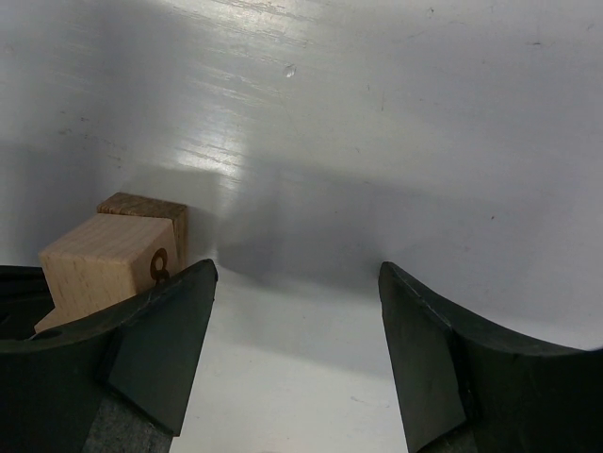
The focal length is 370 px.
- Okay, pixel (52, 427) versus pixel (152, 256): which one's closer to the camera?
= pixel (52, 427)
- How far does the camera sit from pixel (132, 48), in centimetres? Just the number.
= 12.2
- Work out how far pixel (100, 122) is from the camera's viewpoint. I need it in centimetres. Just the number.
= 13.5
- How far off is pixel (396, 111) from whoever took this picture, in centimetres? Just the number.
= 12.2
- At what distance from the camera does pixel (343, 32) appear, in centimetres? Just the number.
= 11.3
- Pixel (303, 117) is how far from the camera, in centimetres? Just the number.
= 12.6
